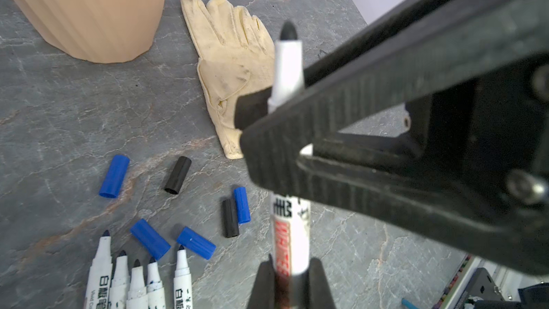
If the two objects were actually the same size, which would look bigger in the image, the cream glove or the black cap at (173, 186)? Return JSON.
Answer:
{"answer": "the black cap"}
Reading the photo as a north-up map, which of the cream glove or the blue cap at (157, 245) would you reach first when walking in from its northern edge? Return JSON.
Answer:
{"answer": "the cream glove"}
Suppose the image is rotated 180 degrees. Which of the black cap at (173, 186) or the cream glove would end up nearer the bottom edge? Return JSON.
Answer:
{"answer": "the cream glove"}
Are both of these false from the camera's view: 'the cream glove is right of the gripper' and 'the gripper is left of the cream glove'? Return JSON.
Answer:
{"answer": "yes"}
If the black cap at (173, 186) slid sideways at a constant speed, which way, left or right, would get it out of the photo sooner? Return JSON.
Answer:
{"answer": "left"}
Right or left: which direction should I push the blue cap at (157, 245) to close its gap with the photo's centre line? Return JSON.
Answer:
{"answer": "right"}
